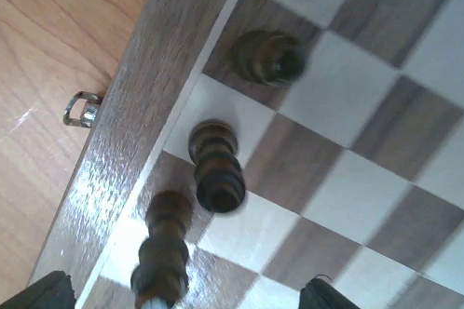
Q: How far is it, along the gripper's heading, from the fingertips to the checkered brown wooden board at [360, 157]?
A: 5.1 cm
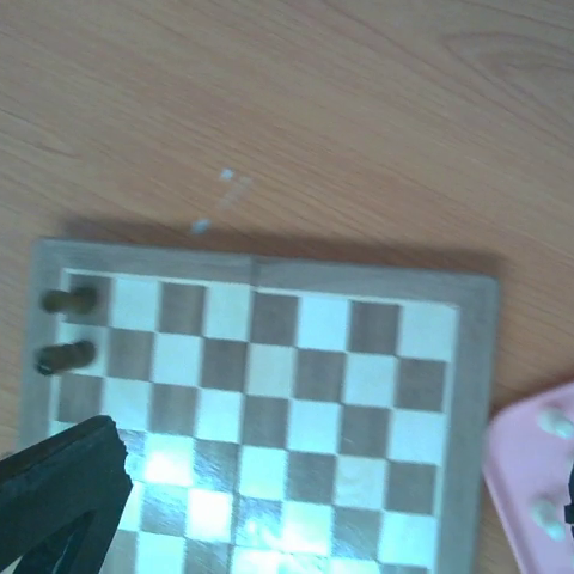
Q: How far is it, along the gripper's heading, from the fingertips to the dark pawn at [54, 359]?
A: 13.5 cm
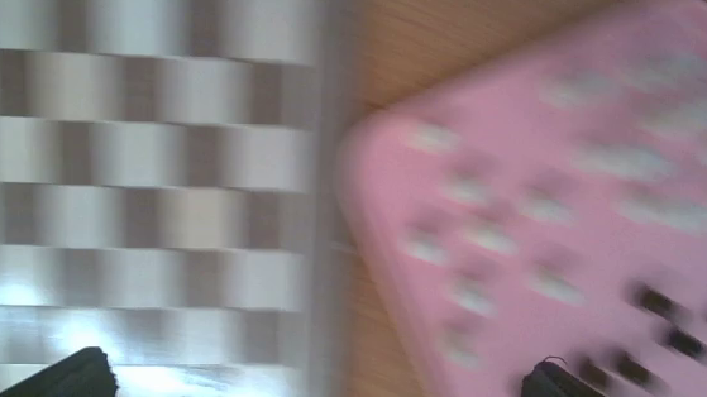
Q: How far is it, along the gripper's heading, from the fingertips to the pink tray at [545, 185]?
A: 17.2 cm
